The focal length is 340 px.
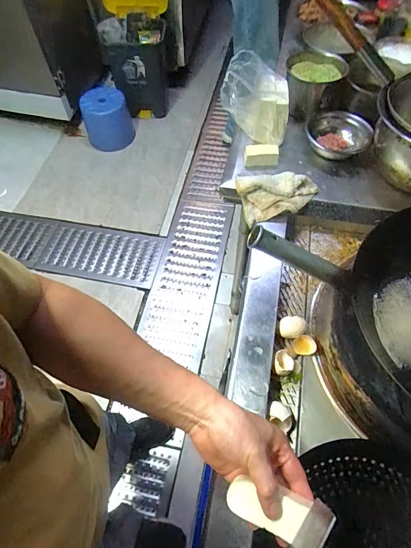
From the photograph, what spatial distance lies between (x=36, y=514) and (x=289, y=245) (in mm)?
406

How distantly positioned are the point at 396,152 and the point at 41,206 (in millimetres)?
1661

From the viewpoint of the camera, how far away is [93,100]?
5.790ft

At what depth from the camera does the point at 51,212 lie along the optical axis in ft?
5.922

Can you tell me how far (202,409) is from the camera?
35.5cm

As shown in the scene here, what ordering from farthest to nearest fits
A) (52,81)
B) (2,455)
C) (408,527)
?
1. (52,81)
2. (408,527)
3. (2,455)

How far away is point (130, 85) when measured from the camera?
2.069 m

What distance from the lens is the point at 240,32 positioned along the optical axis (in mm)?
2044

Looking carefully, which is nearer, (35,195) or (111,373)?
(111,373)

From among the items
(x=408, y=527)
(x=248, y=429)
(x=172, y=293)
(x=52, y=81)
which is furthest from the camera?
(x=52, y=81)

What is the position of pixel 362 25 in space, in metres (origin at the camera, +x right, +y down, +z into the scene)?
(0.460, -0.726, 1.002)

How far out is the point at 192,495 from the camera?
114.2 centimetres

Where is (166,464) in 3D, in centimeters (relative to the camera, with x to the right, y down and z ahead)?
(-13.7, 66.1, 118.9)

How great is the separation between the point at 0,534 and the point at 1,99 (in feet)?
7.114

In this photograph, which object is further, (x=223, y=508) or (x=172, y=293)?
(x=172, y=293)

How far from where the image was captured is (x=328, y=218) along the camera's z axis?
30.44 inches

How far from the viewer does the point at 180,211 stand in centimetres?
176.3

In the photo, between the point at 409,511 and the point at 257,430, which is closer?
the point at 257,430

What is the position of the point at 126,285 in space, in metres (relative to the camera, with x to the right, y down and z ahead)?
(-0.357, 0.051, 1.548)

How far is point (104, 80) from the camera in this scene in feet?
6.896

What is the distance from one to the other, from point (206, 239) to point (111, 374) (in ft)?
4.496

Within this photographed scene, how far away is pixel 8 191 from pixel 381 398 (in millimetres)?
1889

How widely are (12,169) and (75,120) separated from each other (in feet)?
1.490
